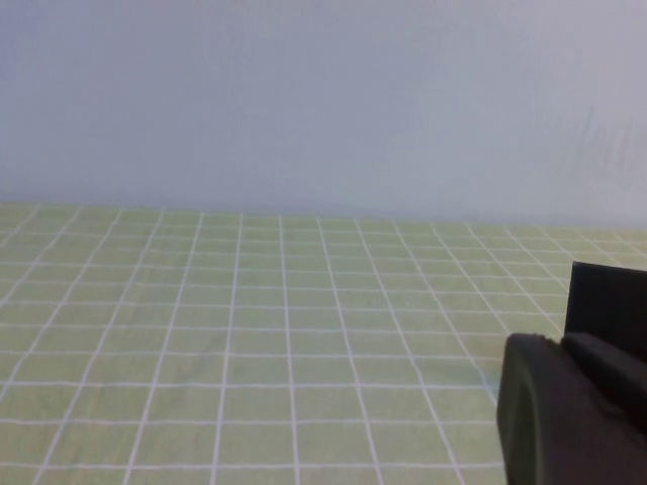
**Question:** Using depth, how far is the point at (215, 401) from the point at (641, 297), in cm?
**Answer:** 29.9

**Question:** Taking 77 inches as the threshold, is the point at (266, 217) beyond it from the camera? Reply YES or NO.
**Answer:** NO

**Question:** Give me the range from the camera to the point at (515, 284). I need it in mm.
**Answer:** 657

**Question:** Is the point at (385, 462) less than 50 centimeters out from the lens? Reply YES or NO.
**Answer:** YES

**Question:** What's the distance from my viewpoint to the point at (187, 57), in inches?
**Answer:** 28.4

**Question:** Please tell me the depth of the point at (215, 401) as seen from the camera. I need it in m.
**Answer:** 0.436

